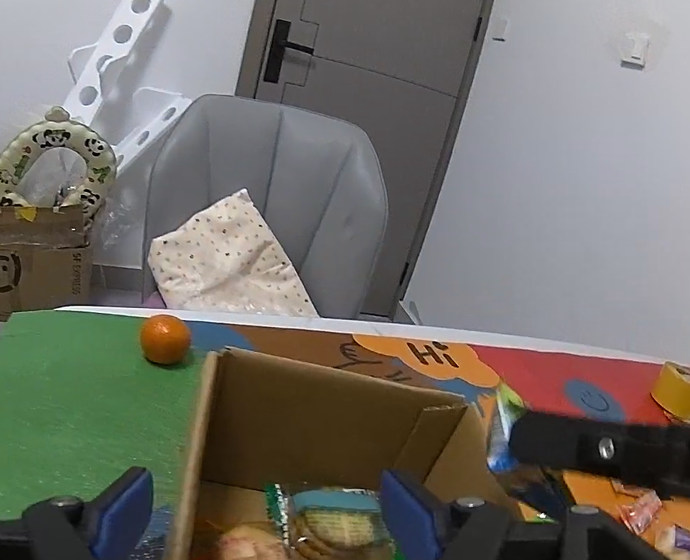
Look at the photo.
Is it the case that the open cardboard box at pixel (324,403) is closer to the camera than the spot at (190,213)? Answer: yes
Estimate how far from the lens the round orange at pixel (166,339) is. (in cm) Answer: 41.3 cm
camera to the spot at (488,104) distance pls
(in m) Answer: 1.898 m
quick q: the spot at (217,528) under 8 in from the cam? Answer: no
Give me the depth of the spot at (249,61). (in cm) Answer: 174.9 cm
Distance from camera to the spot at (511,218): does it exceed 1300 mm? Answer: yes
